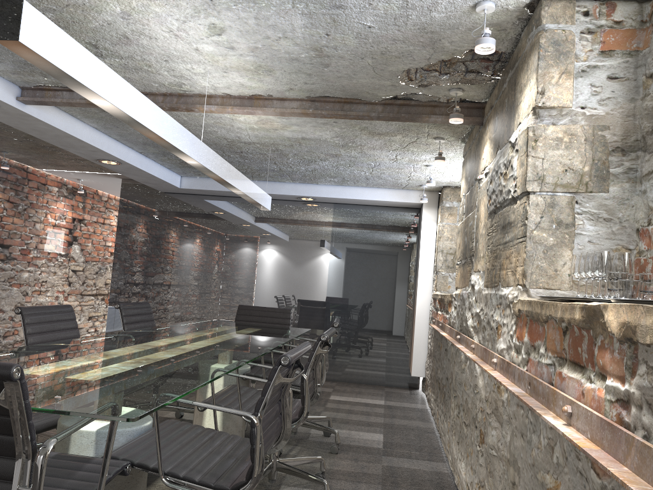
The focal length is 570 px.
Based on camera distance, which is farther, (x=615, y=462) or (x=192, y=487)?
(x=192, y=487)

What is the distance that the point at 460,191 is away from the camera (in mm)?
5664

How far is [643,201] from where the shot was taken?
1.89m

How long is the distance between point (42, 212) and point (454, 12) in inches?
178

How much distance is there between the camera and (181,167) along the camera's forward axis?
19.1 ft

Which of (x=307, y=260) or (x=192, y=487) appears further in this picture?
(x=307, y=260)

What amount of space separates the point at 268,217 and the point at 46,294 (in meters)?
2.46

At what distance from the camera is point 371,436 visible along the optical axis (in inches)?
162

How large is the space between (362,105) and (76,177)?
149 inches

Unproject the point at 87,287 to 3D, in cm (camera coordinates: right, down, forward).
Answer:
(-263, 47, 622)

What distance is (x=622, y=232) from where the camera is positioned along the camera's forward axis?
1.94 meters

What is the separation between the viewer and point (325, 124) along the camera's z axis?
386 centimetres

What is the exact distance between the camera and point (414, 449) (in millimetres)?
3843

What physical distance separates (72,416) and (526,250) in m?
1.79

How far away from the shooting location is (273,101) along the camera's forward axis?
3392 mm

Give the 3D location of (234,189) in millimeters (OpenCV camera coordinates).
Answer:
(-594, -356, 3648)

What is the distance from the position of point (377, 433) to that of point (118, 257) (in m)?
4.05

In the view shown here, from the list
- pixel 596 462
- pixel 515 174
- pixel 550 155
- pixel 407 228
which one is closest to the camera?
pixel 596 462

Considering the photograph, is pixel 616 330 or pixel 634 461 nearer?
pixel 634 461

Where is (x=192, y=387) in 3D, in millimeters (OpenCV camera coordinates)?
(-421, 447, 1776)

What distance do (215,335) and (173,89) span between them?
1.49 m

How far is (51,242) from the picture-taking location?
551 cm

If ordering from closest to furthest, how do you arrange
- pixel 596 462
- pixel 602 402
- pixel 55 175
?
1. pixel 596 462
2. pixel 602 402
3. pixel 55 175
